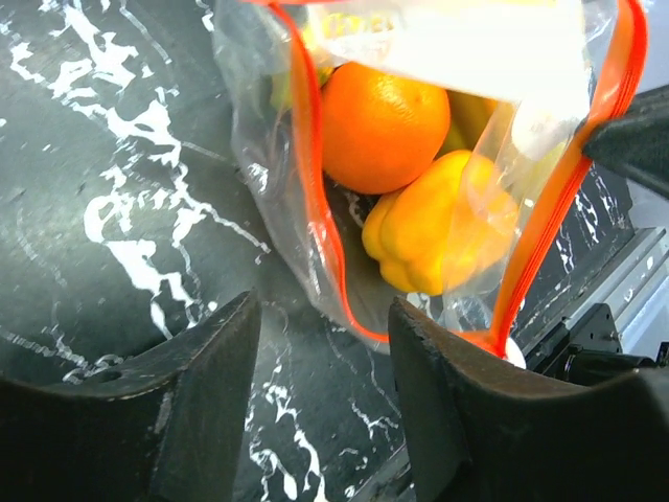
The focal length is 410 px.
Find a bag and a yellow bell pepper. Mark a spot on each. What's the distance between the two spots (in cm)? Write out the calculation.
Bag: at (507, 222), depth ~ 17.7 cm
Yellow bell pepper: at (423, 229), depth ~ 21.8 cm
Gap in the image plane ~ 2.7 cm
Depth gap = 21.8 - 17.7 = 4.1 cm
Straight-line distance = sqrt(gap in the image plane**2 + depth gap**2) = sqrt(2.7**2 + 4.1**2) = 4.9 cm
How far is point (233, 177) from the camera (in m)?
0.22
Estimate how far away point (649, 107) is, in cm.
12.5
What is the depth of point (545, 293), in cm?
37.7
